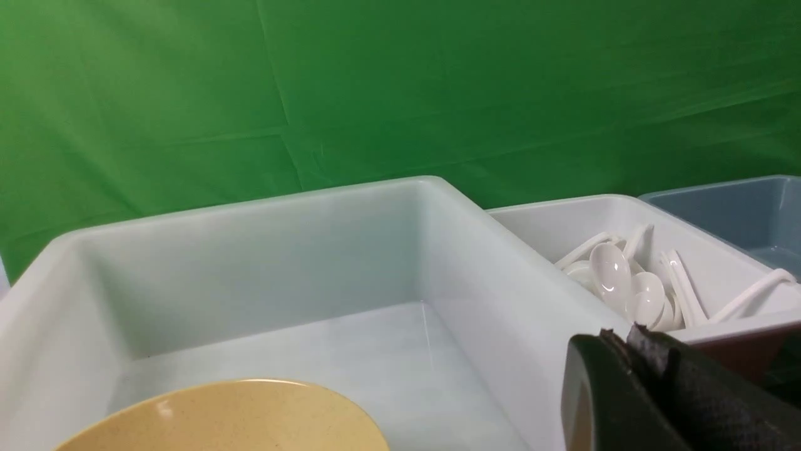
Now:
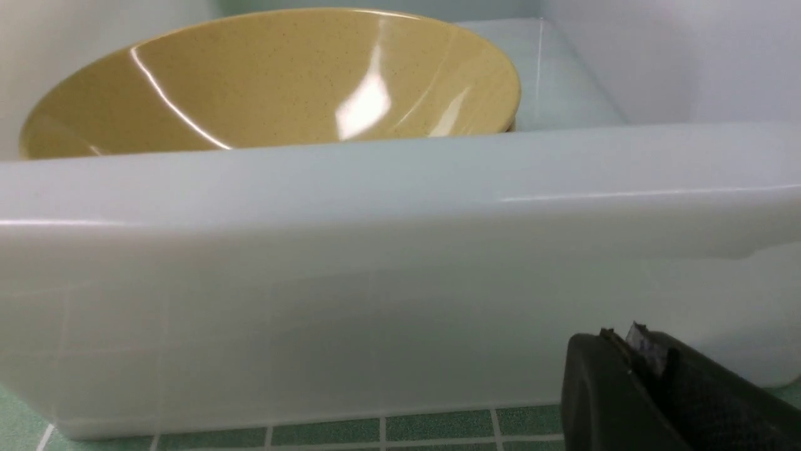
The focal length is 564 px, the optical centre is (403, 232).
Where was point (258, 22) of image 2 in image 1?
[157, 405]
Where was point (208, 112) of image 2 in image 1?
out of view
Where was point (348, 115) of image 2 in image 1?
out of view
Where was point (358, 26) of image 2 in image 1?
[252, 394]
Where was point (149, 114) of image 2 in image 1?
out of view
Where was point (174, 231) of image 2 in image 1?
out of view
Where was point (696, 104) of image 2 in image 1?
[553, 420]
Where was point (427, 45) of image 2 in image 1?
[315, 409]
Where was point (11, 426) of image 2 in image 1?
out of view
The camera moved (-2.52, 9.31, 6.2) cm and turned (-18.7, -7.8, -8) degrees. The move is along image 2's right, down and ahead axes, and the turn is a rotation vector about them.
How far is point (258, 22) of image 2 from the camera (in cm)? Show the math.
In image 1: (157, 405)
Lens distortion: small
Without the rotation = (157, 405) rotated by (18.7, 7.8, 8) degrees = (243, 185)
Shift in y = 185 - 22 = 163 px
Pixels from centre = 185 - 232 = -47 px
Depth = (focal length * move down - pixels from centre * move ahead) / shift = (564 * 9.31 - (-47) * 6.2) / 163 = (5250.84 - (-291.4)) / 163 = 5542.24 / 163 = 34.0 cm
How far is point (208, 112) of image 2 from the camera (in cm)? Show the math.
In image 1: out of view, so can't triangulate
Depth by eye: about 34.3 cm
